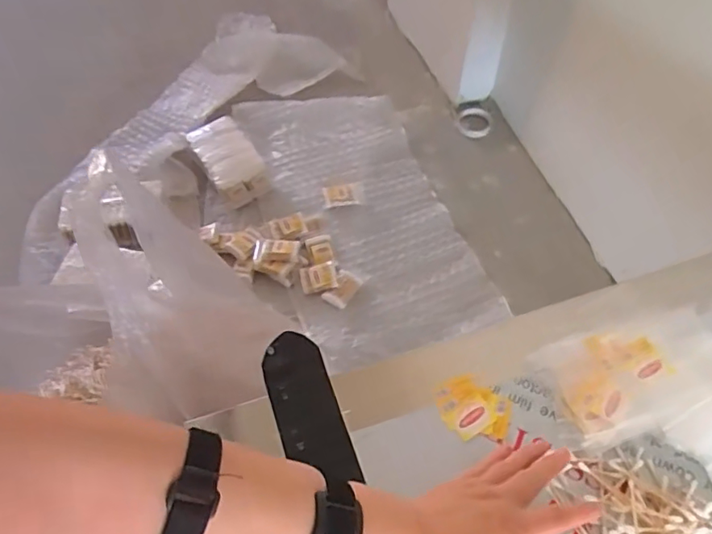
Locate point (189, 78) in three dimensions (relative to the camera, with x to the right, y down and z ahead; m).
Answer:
(-0.424, -0.476, 1.393)

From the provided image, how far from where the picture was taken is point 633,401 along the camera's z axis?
0.488m

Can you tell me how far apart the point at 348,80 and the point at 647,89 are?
28.07 inches

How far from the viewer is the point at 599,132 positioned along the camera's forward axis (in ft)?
3.754

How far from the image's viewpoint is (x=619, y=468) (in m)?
0.468

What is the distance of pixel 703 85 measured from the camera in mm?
990

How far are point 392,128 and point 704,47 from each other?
621 mm

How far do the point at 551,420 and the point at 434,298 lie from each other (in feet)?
1.927

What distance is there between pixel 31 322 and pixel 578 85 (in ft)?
3.546

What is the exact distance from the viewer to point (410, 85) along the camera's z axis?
4.720 ft

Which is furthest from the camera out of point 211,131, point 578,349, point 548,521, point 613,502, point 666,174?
point 211,131

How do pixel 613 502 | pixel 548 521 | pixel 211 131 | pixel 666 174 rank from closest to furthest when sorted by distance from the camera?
pixel 548 521, pixel 613 502, pixel 666 174, pixel 211 131

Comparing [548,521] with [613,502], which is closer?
[548,521]

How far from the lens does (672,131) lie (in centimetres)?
104.9

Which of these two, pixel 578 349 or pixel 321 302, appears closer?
pixel 578 349

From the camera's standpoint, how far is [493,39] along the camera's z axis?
126.6cm

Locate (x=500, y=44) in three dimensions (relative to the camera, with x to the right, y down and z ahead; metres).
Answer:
(0.327, -0.504, 1.273)

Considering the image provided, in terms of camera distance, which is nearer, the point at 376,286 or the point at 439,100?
the point at 376,286

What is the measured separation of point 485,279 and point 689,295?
1.779ft

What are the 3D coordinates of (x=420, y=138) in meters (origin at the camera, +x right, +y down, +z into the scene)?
(0.150, -0.302, 1.305)

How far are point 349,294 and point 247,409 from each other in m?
0.580

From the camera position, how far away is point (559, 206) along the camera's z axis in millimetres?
1214

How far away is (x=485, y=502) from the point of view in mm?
407
